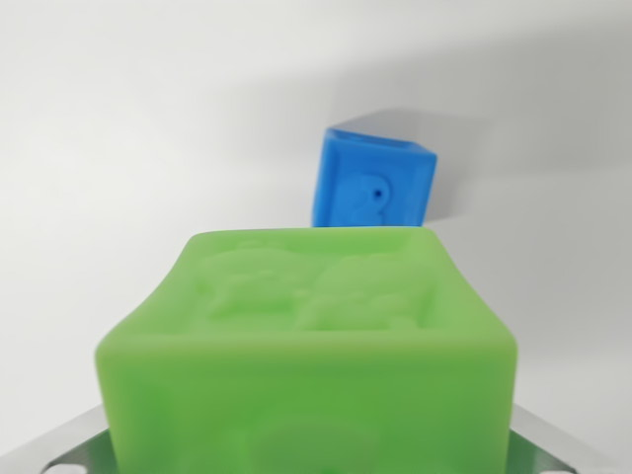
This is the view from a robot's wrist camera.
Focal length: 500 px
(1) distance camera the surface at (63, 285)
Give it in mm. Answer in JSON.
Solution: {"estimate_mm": 312}
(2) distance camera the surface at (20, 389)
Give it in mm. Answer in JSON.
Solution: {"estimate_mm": 333}
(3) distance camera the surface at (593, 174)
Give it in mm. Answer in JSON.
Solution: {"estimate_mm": 291}
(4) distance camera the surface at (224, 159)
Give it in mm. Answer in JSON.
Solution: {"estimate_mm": 290}
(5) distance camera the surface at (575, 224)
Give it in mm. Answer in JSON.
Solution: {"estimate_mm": 300}
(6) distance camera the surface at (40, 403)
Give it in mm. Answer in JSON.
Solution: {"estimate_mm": 336}
